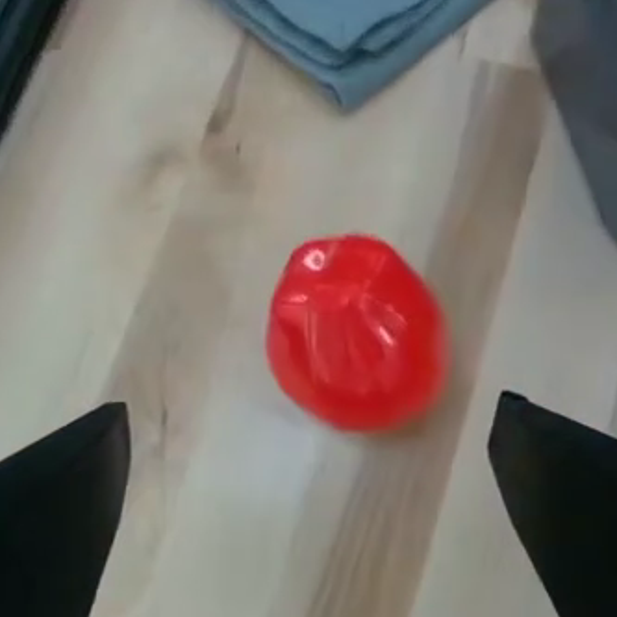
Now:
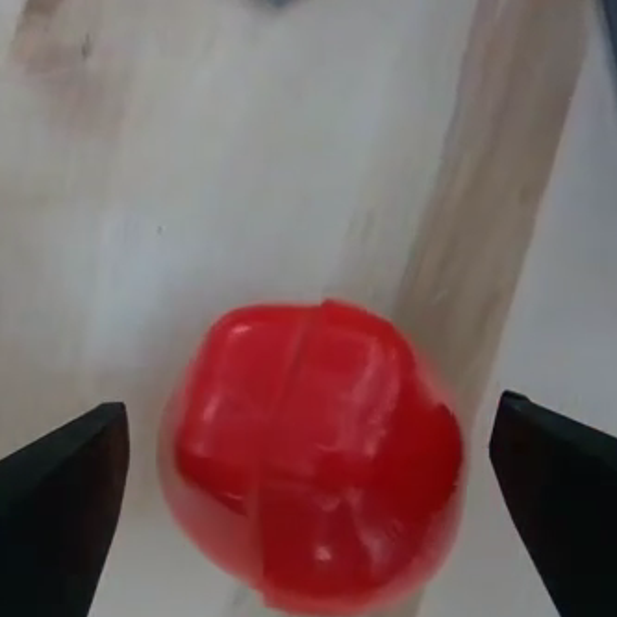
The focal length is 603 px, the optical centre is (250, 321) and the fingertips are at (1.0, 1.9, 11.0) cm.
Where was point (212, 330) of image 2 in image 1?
[291, 264]
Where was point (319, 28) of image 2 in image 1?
[373, 125]
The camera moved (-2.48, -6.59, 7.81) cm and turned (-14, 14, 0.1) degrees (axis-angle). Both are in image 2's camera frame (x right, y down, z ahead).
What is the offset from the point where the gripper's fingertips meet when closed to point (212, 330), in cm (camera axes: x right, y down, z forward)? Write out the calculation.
Match in image 1: (291, 264)
Lens distortion: small
Corrected for the turn = (291, 264) rotated by (14, -14, -0.1) degrees = (140, 106)
Shift in y = 106 − 330 = -224 px
Pixels from centre = 106 − 321 = -215 px
Depth = (focal length × move down − pixels from centre × move ahead) / shift = (603 × (-6.59) − (-215) × 7.81) / (-224) = (-3973.77 − (-1679.15)) / (-224) = -2294.62 / (-224) = 10.2 cm
Right of the camera = (x − centre x) × depth / focal length = (212 − 250) × 10.2 / 603 = -0.6 cm
Down from the camera = (y − centre y) × depth / focal length = (330 − 321) × 10.2 / 603 = 0.2 cm
From the fingertips = (right, down, depth) − fingertips = (-0.6, 0.2, 10.2) − (1.0, 1.9, 11.0) = (-1.6, -1.7, -0.8) cm
Between the fingers? no
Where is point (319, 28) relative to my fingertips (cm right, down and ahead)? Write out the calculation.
Match in image 1: (373, 125)
Lens distortion: small
Corrected for the turn = (373, 125) rotated by (14, -14, -0.1) degrees = (228, -50)
Shift in x = 228 − 319 = -91 px
Pixels from centre = 228 − 250 = -22 px
Depth = (focal length × move right − pixels from centre × move ahead) / shift = (603 × (-2.48) − (-22) × 7.81) / (-91) = (-1495.44 − (-171.82)) / (-91) = -1323.62 / (-91) = 14.5 cm
Right of the camera = (x − centre x) × depth / focal length = (319 − 250) × 14.5 / 603 = 1.7 cm
Down from the camera = (y − centre y) × depth / focal length = (28 − 321) × 14.5 / 603 = -7.0 cm
From the fingertips = (right, down, depth) − fingertips = (1.7, -7.0, 14.5) − (1.0, 1.9, 11.0) = (0.7, -8.9, 3.5) cm
Between the fingers? no
